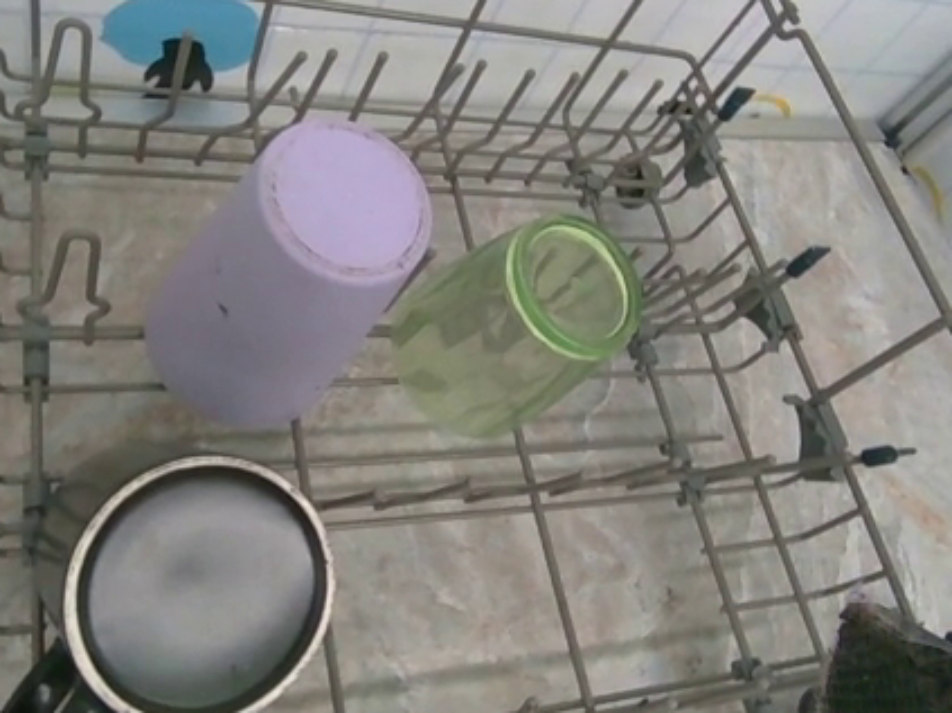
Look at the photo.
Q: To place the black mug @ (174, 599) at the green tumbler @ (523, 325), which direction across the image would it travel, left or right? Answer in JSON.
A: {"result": "right"}
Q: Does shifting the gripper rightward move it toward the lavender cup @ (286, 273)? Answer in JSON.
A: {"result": false}
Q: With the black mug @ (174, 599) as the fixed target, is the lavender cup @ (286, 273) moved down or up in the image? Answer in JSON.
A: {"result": "down"}
